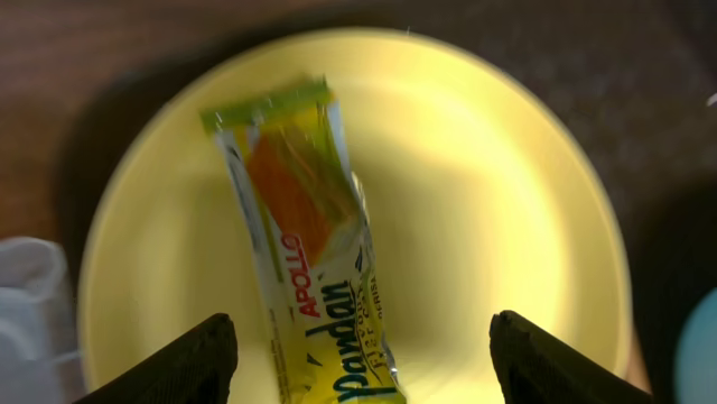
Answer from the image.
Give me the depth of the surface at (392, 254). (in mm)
Somewhere near 150 millimetres.
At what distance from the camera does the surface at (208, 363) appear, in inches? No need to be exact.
It's about 3 inches away.
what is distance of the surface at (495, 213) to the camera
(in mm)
151 millimetres from the camera.
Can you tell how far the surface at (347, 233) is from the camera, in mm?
139 millimetres or so.
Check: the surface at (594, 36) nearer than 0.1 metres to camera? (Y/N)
N
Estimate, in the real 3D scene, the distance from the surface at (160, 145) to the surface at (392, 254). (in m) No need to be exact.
Around 0.10 metres, point to point.
